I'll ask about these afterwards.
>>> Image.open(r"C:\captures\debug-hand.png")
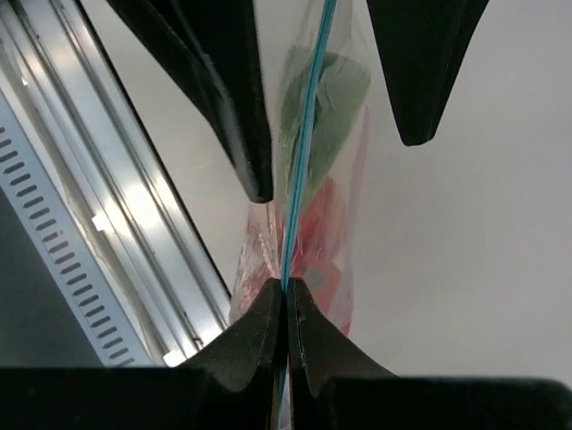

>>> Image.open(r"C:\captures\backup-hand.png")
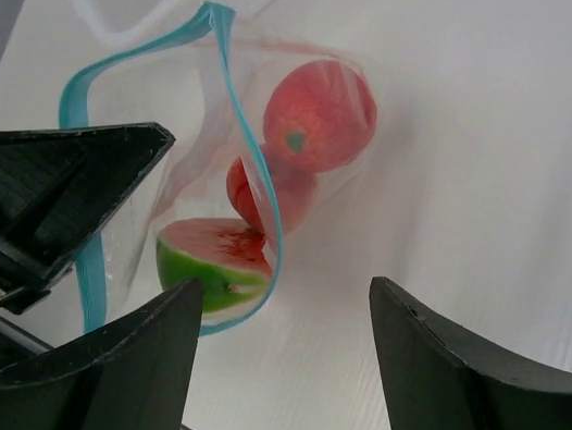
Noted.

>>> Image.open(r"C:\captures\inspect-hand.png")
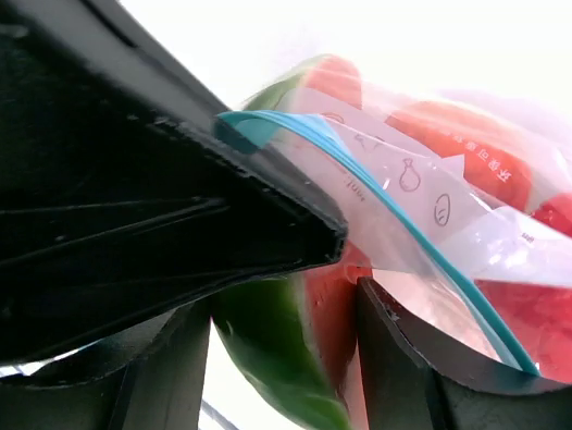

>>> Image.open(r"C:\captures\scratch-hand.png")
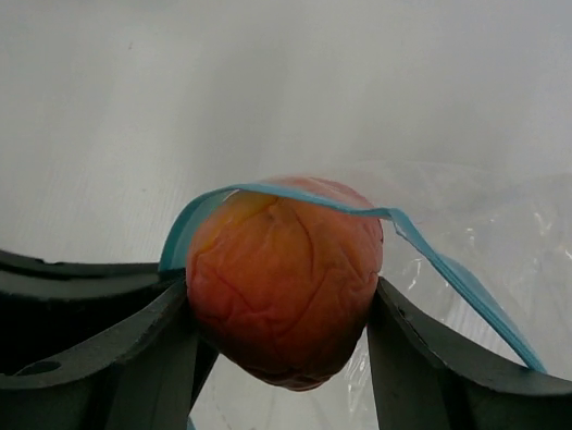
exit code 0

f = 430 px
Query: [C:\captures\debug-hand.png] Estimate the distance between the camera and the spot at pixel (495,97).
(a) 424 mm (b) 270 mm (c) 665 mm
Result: a
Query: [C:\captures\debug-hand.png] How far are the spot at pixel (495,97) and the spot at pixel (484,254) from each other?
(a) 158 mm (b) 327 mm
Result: a
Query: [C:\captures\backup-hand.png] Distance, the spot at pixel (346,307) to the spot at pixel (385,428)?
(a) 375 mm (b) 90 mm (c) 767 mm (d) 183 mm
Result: b
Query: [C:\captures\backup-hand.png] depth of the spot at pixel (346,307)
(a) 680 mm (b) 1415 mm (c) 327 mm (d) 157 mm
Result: c
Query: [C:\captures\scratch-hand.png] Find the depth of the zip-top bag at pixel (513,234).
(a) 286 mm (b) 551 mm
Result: a
